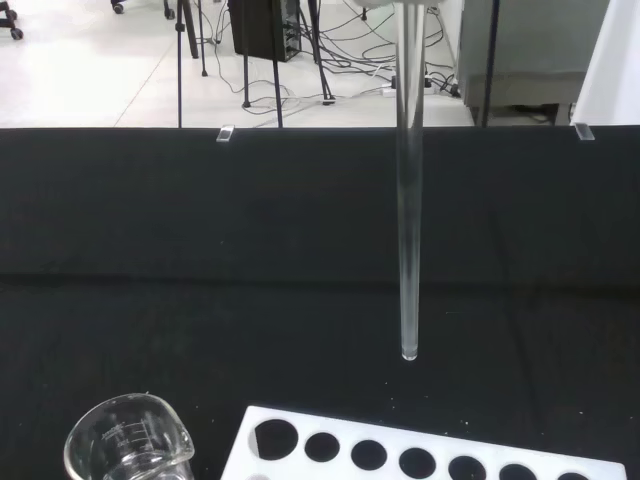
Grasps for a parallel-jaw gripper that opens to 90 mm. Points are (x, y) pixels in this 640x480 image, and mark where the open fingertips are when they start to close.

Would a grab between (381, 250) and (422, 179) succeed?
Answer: Yes

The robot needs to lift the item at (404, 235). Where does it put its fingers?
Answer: [[385, 202], [428, 210]]

